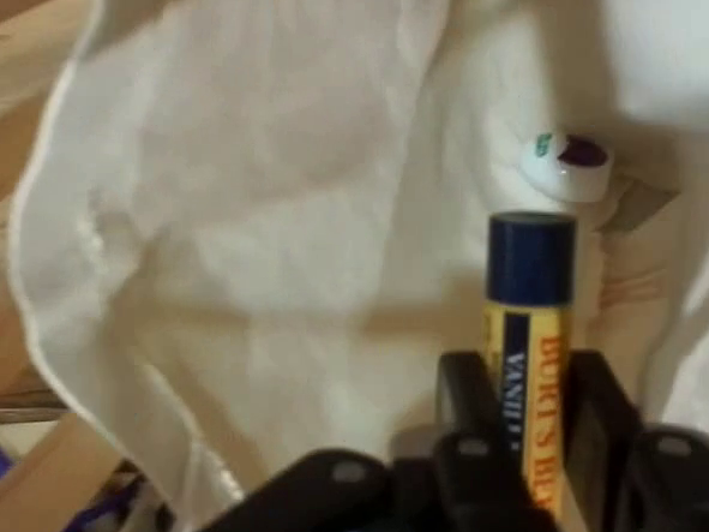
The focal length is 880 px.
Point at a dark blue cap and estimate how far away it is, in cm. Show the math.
Position in the image: (533, 238)
Edges: (528, 305), (533, 211)
Apparent size = sqrt((533 - 528)^2 + (305 - 211)^2) = 94 px
True size ≈ 1.7 cm
Distance from the camera = focal length * true size / apparent size = 880 * 1.7 / 94 = 15.9 cm
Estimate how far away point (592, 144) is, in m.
0.466
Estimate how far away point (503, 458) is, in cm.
12.7
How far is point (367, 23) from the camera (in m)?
0.338
